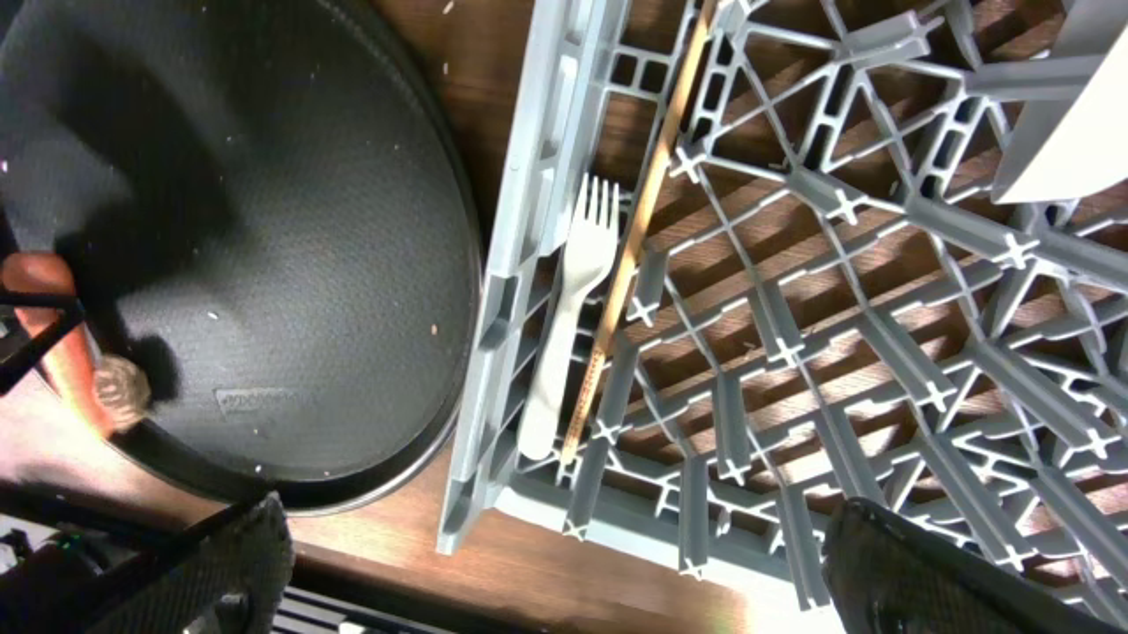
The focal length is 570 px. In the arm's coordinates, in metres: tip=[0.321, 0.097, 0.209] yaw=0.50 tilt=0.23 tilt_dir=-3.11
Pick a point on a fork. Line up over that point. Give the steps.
Fork: pixel (593, 235)
Spot straight below the gripper: (641, 268)
Error right in the image ≈ -0.024 m
Error up in the image ≈ 0.013 m
Image right, in the arm's axes = (cos(yaw), sin(yaw)) = (cos(0.50), sin(0.50)) = (0.878, 0.479)
Image up, in the arm's axes = (-sin(yaw), cos(yaw)) = (-0.479, 0.878)
Move = error right · image right + error up · image up = -0.024 · (0.878, 0.479) + 0.013 · (-0.479, 0.878) = (-0.027, 0.000) m
Goal = tip + move = (0.321, 0.097) + (-0.027, 0.000) = (0.294, 0.097) m
Length of the move = √((-0.027)² + 0.000²) = 0.027 m
Lined up to begin with (within 0.02 m)? 0.027 ≥ 0.02, so no
